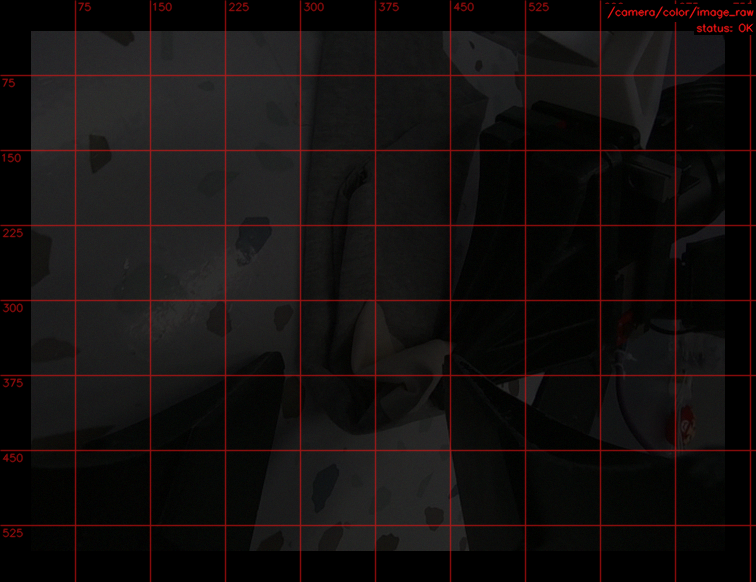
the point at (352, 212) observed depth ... 16.5 cm.
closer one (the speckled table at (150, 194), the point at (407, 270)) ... The speckled table at (150, 194).
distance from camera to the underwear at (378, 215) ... 17.8 cm.
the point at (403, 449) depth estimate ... 20.9 cm.
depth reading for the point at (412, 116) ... 20.6 cm.
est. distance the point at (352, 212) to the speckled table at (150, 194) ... 7.0 cm.
